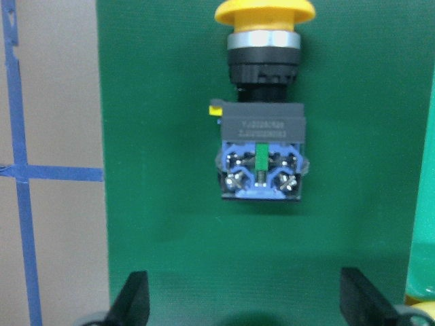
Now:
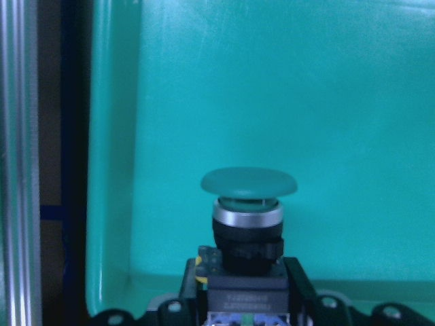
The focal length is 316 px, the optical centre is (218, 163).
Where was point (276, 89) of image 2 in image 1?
out of view
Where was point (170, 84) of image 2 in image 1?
out of view
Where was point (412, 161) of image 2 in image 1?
out of view
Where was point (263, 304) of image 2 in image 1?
moved
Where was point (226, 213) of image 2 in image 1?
moved
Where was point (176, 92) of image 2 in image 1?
out of view
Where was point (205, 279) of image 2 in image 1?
moved
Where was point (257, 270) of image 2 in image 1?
moved
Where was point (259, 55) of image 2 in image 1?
out of view
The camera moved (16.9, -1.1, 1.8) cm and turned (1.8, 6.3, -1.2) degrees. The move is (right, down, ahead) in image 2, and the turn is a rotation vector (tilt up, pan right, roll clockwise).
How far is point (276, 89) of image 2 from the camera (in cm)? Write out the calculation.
Match in image 1: out of view, so can't triangulate
Depth by eye ≈ 20.0 cm
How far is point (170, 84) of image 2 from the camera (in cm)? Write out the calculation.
Match in image 1: out of view, so can't triangulate
Depth by eye ≈ 19.7 cm
